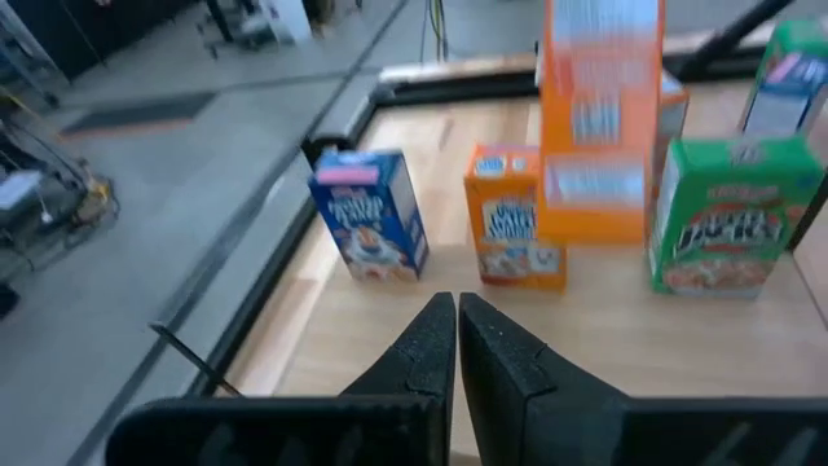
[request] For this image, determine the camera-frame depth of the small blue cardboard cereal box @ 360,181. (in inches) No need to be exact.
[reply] 13 inches.
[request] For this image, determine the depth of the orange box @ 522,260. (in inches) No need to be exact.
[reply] 14 inches.
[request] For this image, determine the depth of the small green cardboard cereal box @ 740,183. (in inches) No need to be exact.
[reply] 10 inches.
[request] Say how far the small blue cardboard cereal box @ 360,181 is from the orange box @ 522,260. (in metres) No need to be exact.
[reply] 0.15 metres.
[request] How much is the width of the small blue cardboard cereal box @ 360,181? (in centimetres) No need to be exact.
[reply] 8 centimetres.
